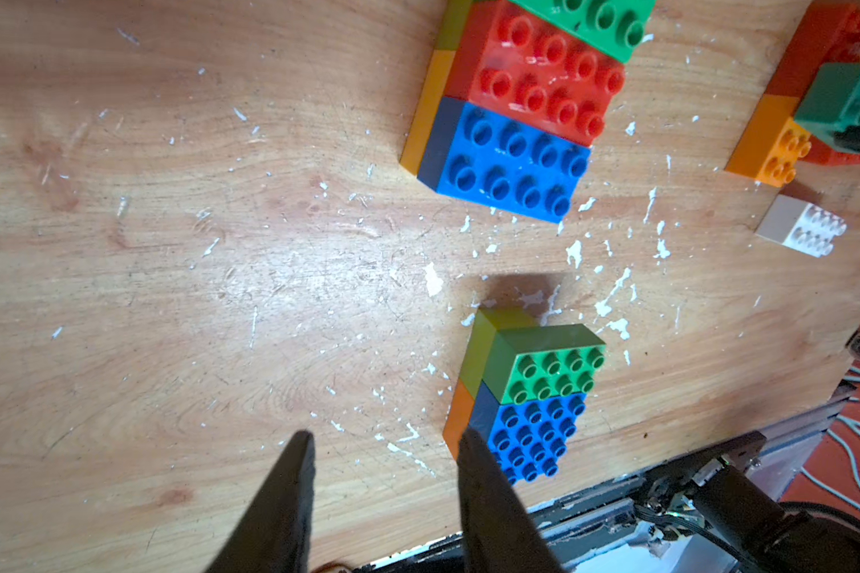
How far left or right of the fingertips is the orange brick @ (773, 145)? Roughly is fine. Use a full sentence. The sideways correction needed to align the end effector with the orange brick @ (773, 145) is 239 millimeters right.
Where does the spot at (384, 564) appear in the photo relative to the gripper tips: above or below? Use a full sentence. The spot at (384, 564) appears below the gripper tips in the photo.
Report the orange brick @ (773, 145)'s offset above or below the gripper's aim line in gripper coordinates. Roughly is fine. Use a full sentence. The gripper's vertical error to the orange brick @ (773, 145), expressed in its own frame, is 27 millimeters up.
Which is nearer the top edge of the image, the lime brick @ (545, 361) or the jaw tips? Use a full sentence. The lime brick @ (545, 361) is closer to the top edge than the jaw tips.
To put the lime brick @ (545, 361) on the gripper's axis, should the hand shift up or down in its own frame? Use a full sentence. To aim directly at the lime brick @ (545, 361), the end effector must shift, in its own frame, down.
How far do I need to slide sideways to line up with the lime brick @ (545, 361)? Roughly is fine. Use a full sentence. Seen from the wrist camera, the lime brick @ (545, 361) is offset from the fingertips by 85 millimeters right.
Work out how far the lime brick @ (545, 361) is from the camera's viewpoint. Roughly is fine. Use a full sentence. The lime brick @ (545, 361) lies at roughly 203 millimeters from the camera.
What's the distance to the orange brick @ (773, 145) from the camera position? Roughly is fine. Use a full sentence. The orange brick @ (773, 145) has a depth from the camera of 236 millimeters.
